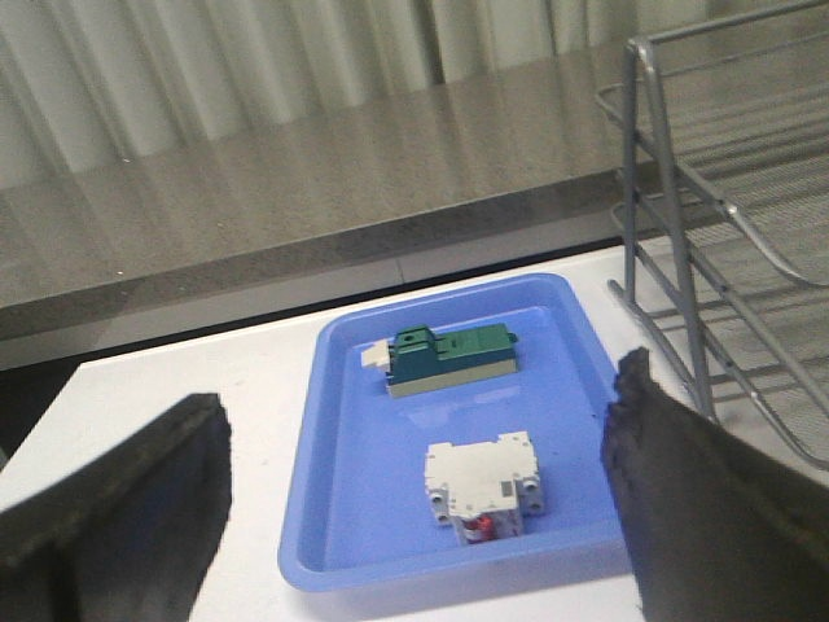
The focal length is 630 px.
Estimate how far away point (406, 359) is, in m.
0.564
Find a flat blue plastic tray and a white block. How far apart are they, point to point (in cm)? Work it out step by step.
Flat blue plastic tray: pixel (340, 520), depth ≈ 47.0 cm
White block: pixel (486, 483), depth ≈ 42.0 cm
Difference in the image plane ≈ 11.1 cm
Depth difference = 47.0 - 42.0 = 5.0 cm
Distance = sqrt(difference in the image plane^2 + depth difference^2) = sqrt(11.1^2 + 5.0^2) = 12.2 cm
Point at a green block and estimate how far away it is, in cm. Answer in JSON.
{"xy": [447, 359], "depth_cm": 56.5}
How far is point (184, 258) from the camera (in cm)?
75.4
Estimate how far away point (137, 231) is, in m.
0.881
